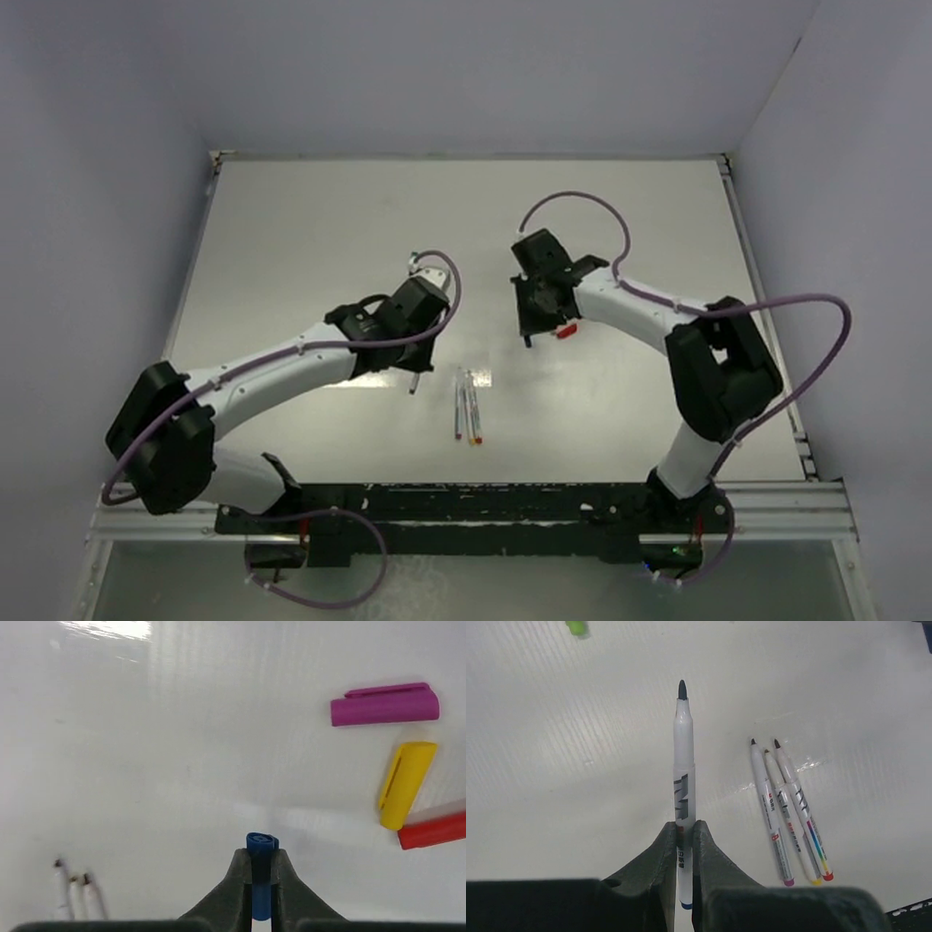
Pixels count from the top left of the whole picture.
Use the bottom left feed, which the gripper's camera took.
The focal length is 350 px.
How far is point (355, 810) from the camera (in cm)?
16.7
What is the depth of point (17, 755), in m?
0.176
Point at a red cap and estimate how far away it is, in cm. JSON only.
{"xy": [447, 827], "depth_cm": 15.8}
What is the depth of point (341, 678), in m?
0.141
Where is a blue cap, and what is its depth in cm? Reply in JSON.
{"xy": [260, 846], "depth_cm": 13.8}
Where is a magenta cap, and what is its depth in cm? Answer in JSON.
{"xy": [384, 704], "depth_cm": 13.6}
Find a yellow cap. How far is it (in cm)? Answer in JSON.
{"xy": [405, 784], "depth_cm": 14.9}
